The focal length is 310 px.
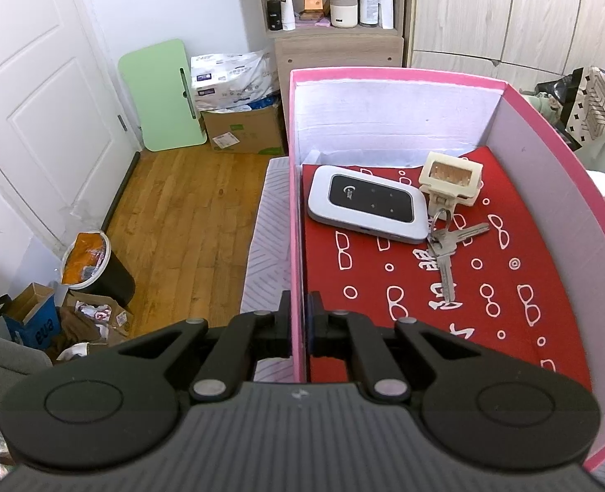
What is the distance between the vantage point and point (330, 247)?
22.3cm

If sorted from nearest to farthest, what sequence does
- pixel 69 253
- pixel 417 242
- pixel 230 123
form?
pixel 417 242
pixel 69 253
pixel 230 123

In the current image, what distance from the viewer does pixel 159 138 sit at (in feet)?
4.738

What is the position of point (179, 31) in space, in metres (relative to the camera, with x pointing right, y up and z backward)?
(-0.556, 0.956, -1.050)

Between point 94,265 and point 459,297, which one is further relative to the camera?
point 94,265

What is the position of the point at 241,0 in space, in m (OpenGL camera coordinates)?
(-0.254, 1.018, -0.961)

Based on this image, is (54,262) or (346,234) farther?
(54,262)

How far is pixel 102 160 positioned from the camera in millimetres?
1171

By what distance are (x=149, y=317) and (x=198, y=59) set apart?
1023 millimetres

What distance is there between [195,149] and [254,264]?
1.440 m

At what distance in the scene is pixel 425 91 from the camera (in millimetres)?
227

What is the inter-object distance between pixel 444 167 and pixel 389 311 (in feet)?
0.449

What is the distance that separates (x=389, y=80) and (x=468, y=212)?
0.130 meters

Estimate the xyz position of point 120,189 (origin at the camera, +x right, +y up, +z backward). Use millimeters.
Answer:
(-907, 268, -1323)

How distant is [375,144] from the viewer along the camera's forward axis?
0.275m

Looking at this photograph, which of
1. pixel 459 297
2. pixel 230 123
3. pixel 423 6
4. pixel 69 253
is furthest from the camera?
pixel 230 123

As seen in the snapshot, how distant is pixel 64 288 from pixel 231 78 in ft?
3.267

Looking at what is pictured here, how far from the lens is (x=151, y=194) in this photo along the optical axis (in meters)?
1.318

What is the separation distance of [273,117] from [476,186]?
1155 mm

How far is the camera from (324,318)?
0.330 feet

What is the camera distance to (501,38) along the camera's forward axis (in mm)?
741

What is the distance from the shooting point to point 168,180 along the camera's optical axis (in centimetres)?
136.1

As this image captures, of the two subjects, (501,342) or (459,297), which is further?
(459,297)
